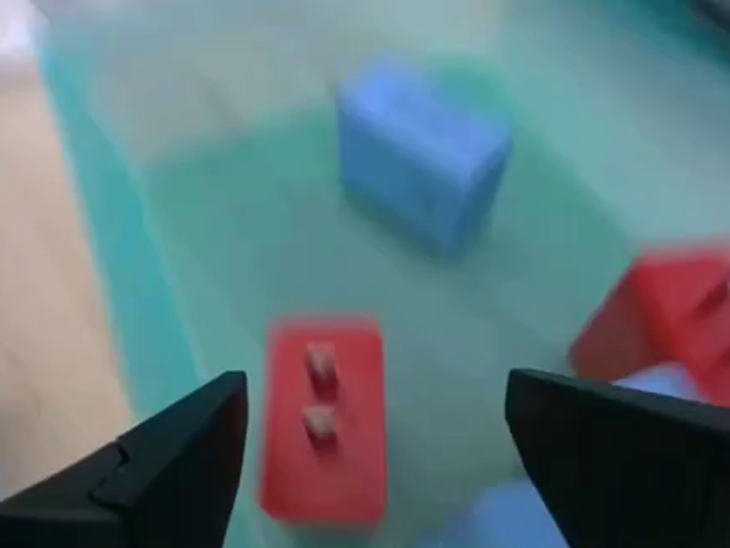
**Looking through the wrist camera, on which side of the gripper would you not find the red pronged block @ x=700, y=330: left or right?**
left

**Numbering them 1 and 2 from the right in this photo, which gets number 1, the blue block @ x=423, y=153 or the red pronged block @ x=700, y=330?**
the red pronged block

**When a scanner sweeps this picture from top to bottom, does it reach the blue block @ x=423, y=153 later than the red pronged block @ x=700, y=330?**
no

